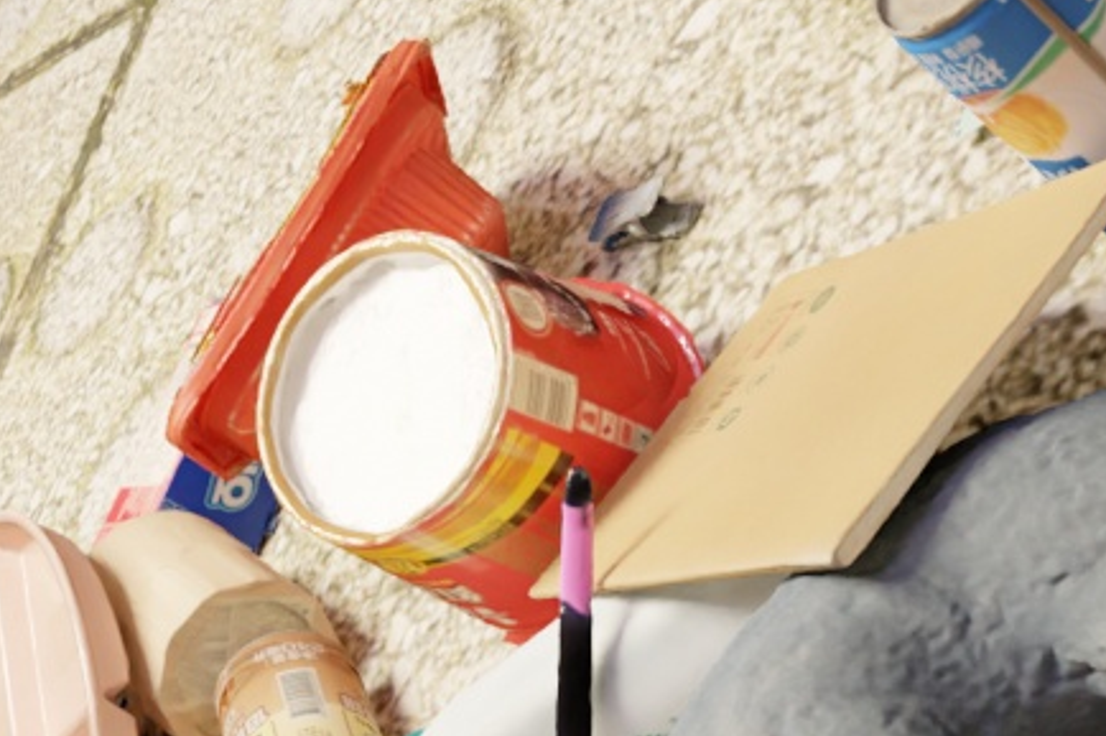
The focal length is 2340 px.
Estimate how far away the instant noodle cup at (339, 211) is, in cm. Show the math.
Edge pixels: (432, 51), (179, 452)
True size ≈ 19.4 cm
Size in pixels = √((432 - 179)² + (452 - 51)²) = 474 px
Depth = focal length × true size / size in pixels = 2340 × 19.4 / 474 = 95.8 cm
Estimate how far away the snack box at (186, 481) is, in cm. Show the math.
Edge pixels: (215, 316), (104, 532)
True size ≈ 11.1 cm
Size in pixels = √((215 - 104)² + (532 - 316)²) = 243 px
Depth = focal length × true size / size in pixels = 2340 × 11.1 / 243 = 106.9 cm
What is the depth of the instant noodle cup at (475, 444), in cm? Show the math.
Edge pixels: (282, 314), (612, 487)
True size ≈ 13.0 cm
Size in pixels = √((612 - 282)² + (487 - 314)²) = 373 px
Depth = focal length × true size / size in pixels = 2340 × 13.0 / 373 = 81.6 cm
